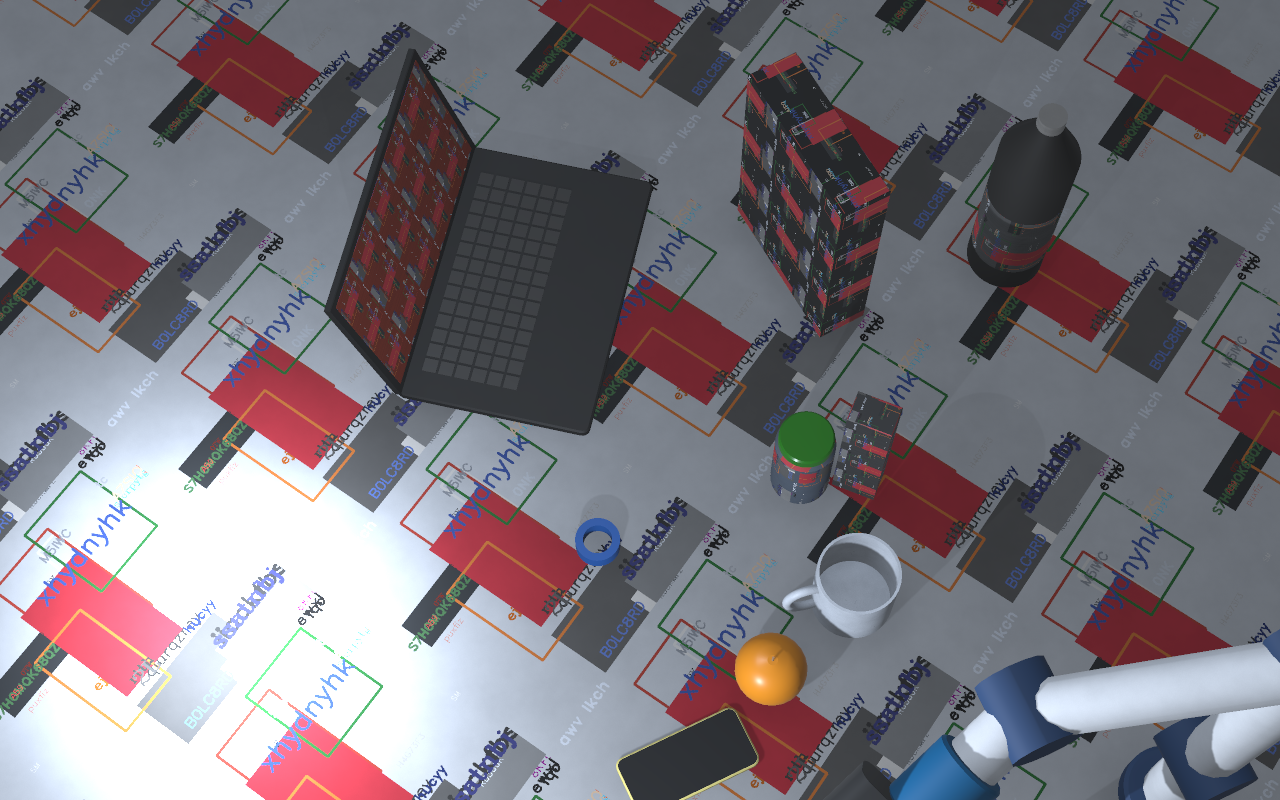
Prompt: Is the laptop near (x=484, y=268) out past 500 cm from the camera?
A) No
B) Yes
Response: A

Prompt: The spot at (x=587, y=115) is how far from the camera?
A) 92 cm
B) 239 cm
C) 148 cm
Response: B

Prompt: Estimate the camera's range to the spot at (x=241, y=430).
A) 224 cm
B) 479 cm
C) 49 cm
D) 104 cm
Response: A

Prompt: Need depth of the box near (x=866, y=444) from the camera.
A) 206 cm
B) 117 cm
Response: A

Prompt: Let me check the distance from the spot at (x=941, y=278) to the laptop near (x=484, y=268).
A) 35 cm
B) 53 cm
Response: B

Prompt: Please give distance of the spot at (x=587, y=115) from the box near (x=866, y=444).
A) 59 cm
B) 83 cm
Response: A

Prompt: Estimate how far from the lens the spot at (x=805, y=331) is.
A) 228 cm
B) 160 cm
C) 324 cm
D) 462 cm
Response: A

Prompt: Where along the depth axis is the spot at (x=541, y=267), counting from the camera?
A) 372 cm
B) 230 cm
Response: B

